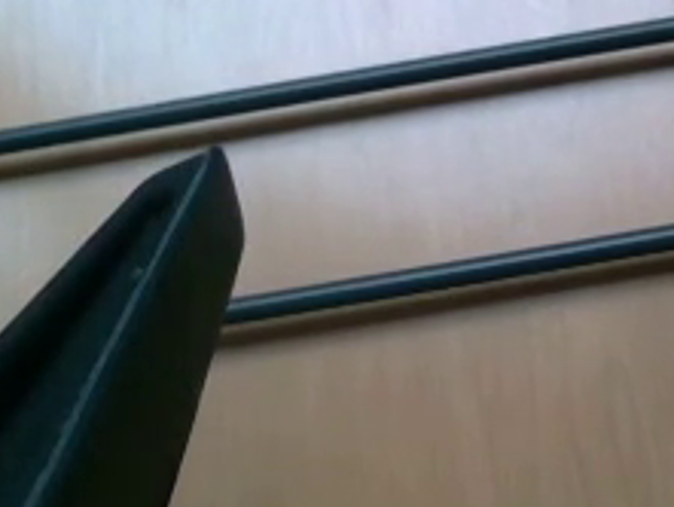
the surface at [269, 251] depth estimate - 77.0 centimeters
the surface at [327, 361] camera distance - 74.2 centimeters
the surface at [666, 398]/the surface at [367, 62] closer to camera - The surface at [666, 398]
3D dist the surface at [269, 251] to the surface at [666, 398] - 31.2 centimeters
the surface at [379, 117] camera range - 78.2 centimeters
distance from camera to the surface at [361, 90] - 77.6 centimeters
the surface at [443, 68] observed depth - 75.8 centimeters
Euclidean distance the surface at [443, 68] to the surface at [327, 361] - 23.7 centimeters
